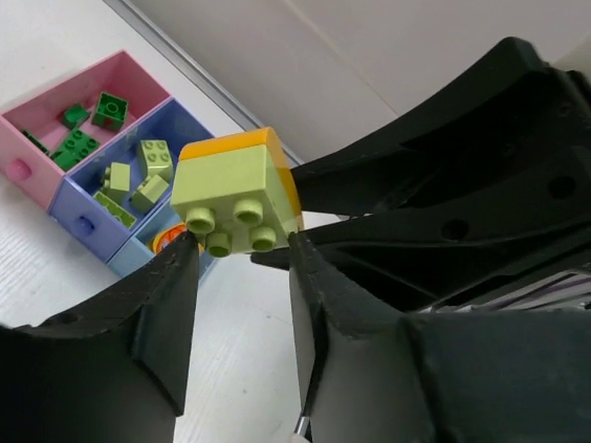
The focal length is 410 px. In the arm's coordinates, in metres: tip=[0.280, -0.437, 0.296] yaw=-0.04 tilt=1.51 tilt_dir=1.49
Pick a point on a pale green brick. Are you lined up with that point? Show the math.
Pale green brick: at (231, 187)
Where the gripper would land if lowered straight down: (69, 377)
Offset right in the image ≈ -0.019 m (measured parallel to the ground, though from here the point appears right of the landing spot)
Offset up in the image ≈ 0.002 m
Image right, in the arm's axes = (cos(yaw), sin(yaw)) = (cos(-0.04), sin(-0.04)) = (0.999, -0.040)
Image up, in the arm's axes = (-sin(yaw), cos(yaw)) = (0.040, 0.999)
Move = offset right × image right + offset up × image up = -0.019 × (0.999, -0.040) + 0.002 × (0.040, 0.999) = (-0.019, 0.003) m
Goal = tip + move = (0.280, -0.437) + (-0.019, 0.003) = (0.261, -0.434) m
Length of the move = √((-0.019)² + 0.003²) = 0.019 m
Lined up (within 0.02 m)? 0.019 < 0.02, so yes
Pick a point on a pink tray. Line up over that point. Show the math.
Pink tray: at (8, 146)
Where the gripper would land if lowered straight down: (69, 377)
Offset right in the image ≈ -0.104 m
Offset up in the image ≈ 0.165 m
Image right, in the arm's axes = (cos(yaw), sin(yaw)) = (cos(-0.04), sin(-0.04)) = (0.999, -0.040)
Image up, in the arm's axes = (-sin(yaw), cos(yaw)) = (0.040, 0.999)
Move = offset right × image right + offset up × image up = -0.104 × (0.999, -0.040) + 0.165 × (0.040, 0.999) = (-0.097, 0.169) m
Goal = tip + move = (0.280, -0.437) + (-0.097, 0.169) = (0.183, -0.268) m
Length of the move = √((-0.097)² + 0.169²) = 0.195 m
Already lined up (within 0.02 m)? 0.195 ≥ 0.02, so no
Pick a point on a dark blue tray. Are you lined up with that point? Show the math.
Dark blue tray: at (78, 218)
Where the gripper would land if lowered straight down: (69, 377)
Offset right in the image ≈ -0.033 m (measured parallel to the ground, though from here the point appears right of the landing spot)
Offset up in the image ≈ 0.124 m
Image right, in the arm's axes = (cos(yaw), sin(yaw)) = (cos(-0.04), sin(-0.04)) = (0.999, -0.040)
Image up, in the arm's axes = (-sin(yaw), cos(yaw)) = (0.040, 0.999)
Move = offset right × image right + offset up × image up = -0.033 × (0.999, -0.040) + 0.124 × (0.040, 0.999) = (-0.028, 0.125) m
Goal = tip + move = (0.280, -0.437) + (-0.028, 0.125) = (0.252, -0.312) m
Length of the move = √((-0.028)² + 0.125²) = 0.128 m
Lined up (within 0.02 m)? 0.128 ≥ 0.02, so no
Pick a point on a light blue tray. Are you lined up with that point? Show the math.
Light blue tray: at (135, 255)
Where the gripper would land if lowered straight down: (69, 377)
Offset right in the image ≈ 0.020 m
Offset up in the image ≈ 0.094 m
Image right, in the arm's axes = (cos(yaw), sin(yaw)) = (cos(-0.04), sin(-0.04)) = (0.999, -0.040)
Image up, in the arm's axes = (-sin(yaw), cos(yaw)) = (0.040, 0.999)
Move = offset right × image right + offset up × image up = 0.020 × (0.999, -0.040) + 0.094 × (0.040, 0.999) = (0.024, 0.093) m
Goal = tip + move = (0.280, -0.437) + (0.024, 0.093) = (0.304, -0.344) m
Length of the move = √(0.024² + 0.093²) = 0.096 m
Lined up (within 0.02 m)? 0.096 ≥ 0.02, so no
